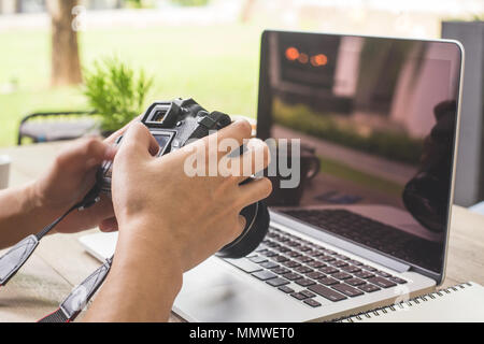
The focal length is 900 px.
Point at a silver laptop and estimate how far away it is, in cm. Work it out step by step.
Position in the image: (342, 180)
Edge pixels: (265, 318), (423, 41)
Span in the image = sqrt((423 - 265)**2 + (318 - 41)**2) = 319 px
Real span ~ 34.6 cm
Distance from the camera = focal length * real span / span in the image = 900 * 34.6 / 319 = 97.6 cm
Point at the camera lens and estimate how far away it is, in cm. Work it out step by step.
Position in the image: (248, 232)
Edge pixels: (231, 257), (266, 205)
Span in the image = sqrt((266 - 231)**2 + (257 - 205)**2) = 63 px
Real span ~ 6.1 cm
Distance from the camera = focal length * real span / span in the image = 900 * 6.1 / 63 = 87.1 cm
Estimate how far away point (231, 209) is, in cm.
80.4
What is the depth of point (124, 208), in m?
0.784
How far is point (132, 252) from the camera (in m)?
0.758
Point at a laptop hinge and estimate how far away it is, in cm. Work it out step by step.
Position in the image: (336, 242)
Edge pixels: (270, 214), (409, 269)
Span in the image = sqrt((409 - 270)**2 + (269 - 214)**2) = 149 px
Real span ~ 17.3 cm
Distance from the camera = focal length * real span / span in the image = 900 * 17.3 / 149 = 104.5 cm
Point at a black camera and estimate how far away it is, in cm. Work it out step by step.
Position in the image: (184, 131)
Edge pixels: (154, 103), (259, 243)
Span in the image = sqrt((259 - 154)**2 + (243 - 103)**2) = 175 px
Real span ~ 17.2 cm
Distance from the camera = focal length * real span / span in the image = 900 * 17.2 / 175 = 88.5 cm
